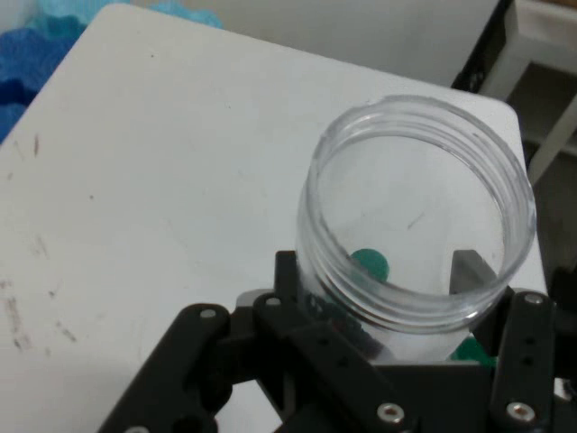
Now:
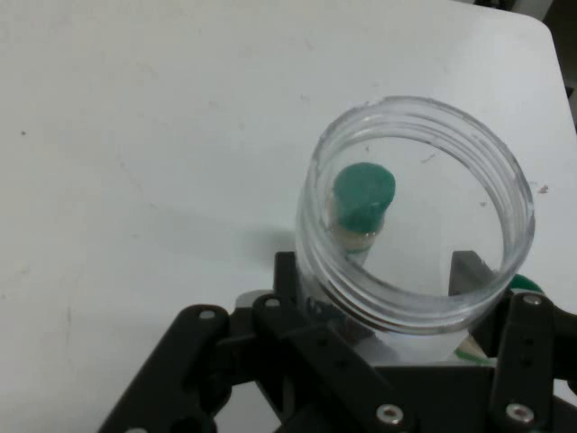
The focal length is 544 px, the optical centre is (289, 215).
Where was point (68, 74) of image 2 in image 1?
[125, 146]
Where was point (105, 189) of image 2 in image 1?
[160, 248]
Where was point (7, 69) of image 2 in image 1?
[75, 140]
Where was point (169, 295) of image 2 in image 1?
hidden
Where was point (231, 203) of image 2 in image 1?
[257, 262]
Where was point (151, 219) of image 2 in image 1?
[196, 274]
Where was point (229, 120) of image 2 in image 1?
[255, 191]
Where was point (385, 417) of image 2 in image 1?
on the gripper
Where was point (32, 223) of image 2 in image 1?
[105, 274]
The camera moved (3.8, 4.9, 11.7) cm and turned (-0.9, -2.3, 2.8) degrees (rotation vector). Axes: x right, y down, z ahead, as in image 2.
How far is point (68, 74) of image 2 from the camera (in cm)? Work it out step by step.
Same point in image 1: (125, 146)
Lens distortion: small
Corrected for the turn = (125, 146) rotated by (0.9, 2.3, -2.8) degrees = (145, 146)
Disparity in x = 145 - 68 = 77 px
Pixels from centre = 145 - 289 = -144 px
Depth = (focal length · move right - pixels from centre · move ahead) / disparity = (544 · 3.8 - (-144) · 11.7) / 77 = (2067.2 - (-1684.8)) / 77 = 3752 / 77 = 48.7 cm
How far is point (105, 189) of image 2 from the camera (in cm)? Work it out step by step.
Same point in image 1: (160, 248)
Lens distortion: small
Corrected for the turn = (160, 248) rotated by (0.9, 2.3, -2.8) degrees = (184, 245)
Disparity in x = 184 - 105 = 79 px
Pixels from centre = 184 - 289 = -105 px
Depth = (focal length · move right - pixels from centre · move ahead) / disparity = (544 · 3.8 - (-105) · 11.7) / 79 = (2067.2 - (-1228.5)) / 79 = 3295.7 / 79 = 41.7 cm
